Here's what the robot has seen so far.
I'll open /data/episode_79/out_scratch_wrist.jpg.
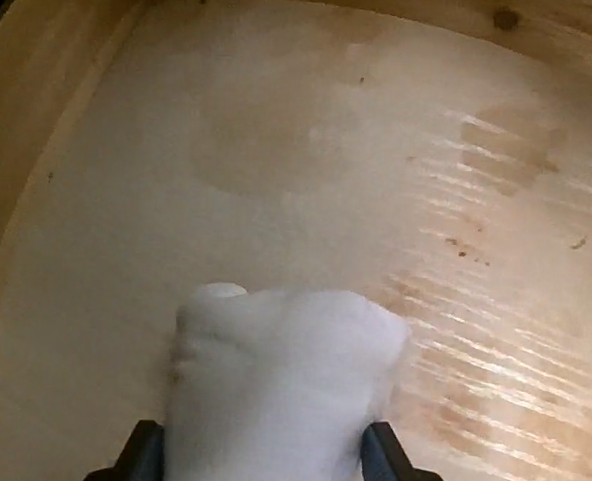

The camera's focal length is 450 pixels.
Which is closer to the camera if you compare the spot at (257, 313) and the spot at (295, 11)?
Comparing the spot at (257, 313) and the spot at (295, 11), the smaller distance from the camera belongs to the spot at (257, 313).
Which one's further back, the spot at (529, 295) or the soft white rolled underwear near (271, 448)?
As for the spot at (529, 295) and the soft white rolled underwear near (271, 448), the farther away is the spot at (529, 295).
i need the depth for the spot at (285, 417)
The spot at (285, 417) appears at a camera distance of 0.107 m.
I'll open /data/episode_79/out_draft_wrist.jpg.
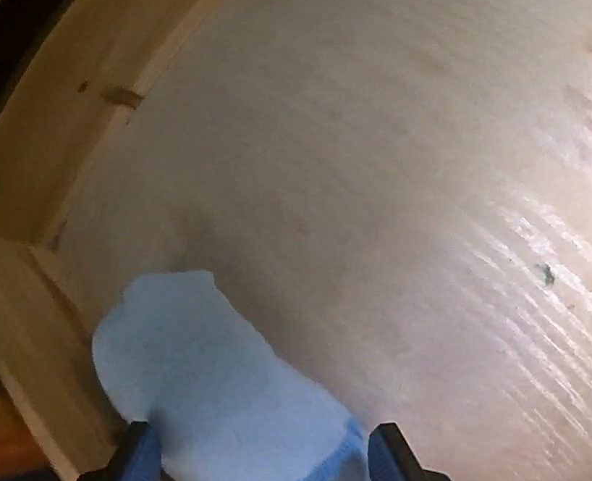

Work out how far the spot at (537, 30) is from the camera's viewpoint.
Looking through the camera, the spot at (537, 30) is about 0.135 m away.
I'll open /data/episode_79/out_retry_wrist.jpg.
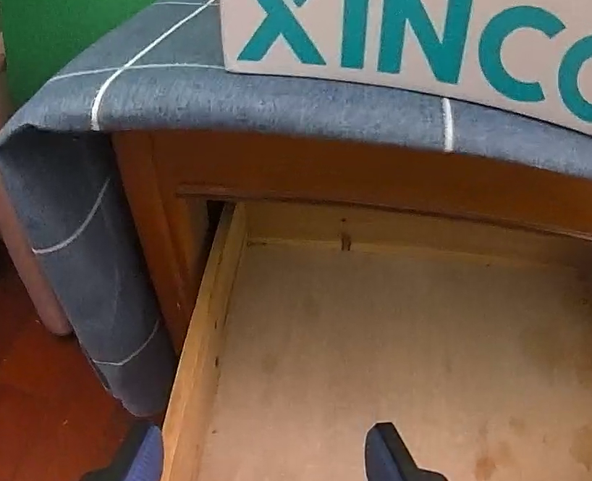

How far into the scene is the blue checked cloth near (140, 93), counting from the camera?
The z-distance from the camera to the blue checked cloth near (140, 93) is 0.151 m.
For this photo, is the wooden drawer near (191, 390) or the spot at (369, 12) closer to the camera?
Comparing the wooden drawer near (191, 390) with the spot at (369, 12), the nearer to the camera is the spot at (369, 12).
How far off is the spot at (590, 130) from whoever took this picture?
The spot at (590, 130) sits 0.147 m from the camera.
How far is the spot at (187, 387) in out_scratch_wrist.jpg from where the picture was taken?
The range from the camera to the spot at (187, 387) in out_scratch_wrist.jpg is 0.115 m.
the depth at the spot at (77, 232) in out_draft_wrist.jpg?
The spot at (77, 232) in out_draft_wrist.jpg sits 0.193 m from the camera.
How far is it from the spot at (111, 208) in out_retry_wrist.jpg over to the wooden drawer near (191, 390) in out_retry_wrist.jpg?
A straight line from the spot at (111, 208) in out_retry_wrist.jpg to the wooden drawer near (191, 390) in out_retry_wrist.jpg would be 0.119 m long.
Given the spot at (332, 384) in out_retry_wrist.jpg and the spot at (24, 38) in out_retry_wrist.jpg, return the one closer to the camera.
In the comparison between the spot at (332, 384) in out_retry_wrist.jpg and the spot at (24, 38) in out_retry_wrist.jpg, the closer to the camera is the spot at (332, 384) in out_retry_wrist.jpg.
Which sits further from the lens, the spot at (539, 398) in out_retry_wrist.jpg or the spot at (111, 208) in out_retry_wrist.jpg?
Comparing the spot at (111, 208) in out_retry_wrist.jpg with the spot at (539, 398) in out_retry_wrist.jpg, the object at greater depth is the spot at (539, 398) in out_retry_wrist.jpg.
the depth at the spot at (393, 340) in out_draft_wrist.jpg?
The spot at (393, 340) in out_draft_wrist.jpg appears at a camera distance of 0.133 m.
